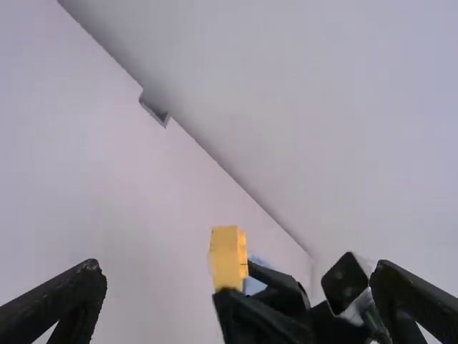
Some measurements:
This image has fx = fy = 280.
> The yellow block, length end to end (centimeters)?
4.1 cm
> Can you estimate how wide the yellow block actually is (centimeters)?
2.6 cm
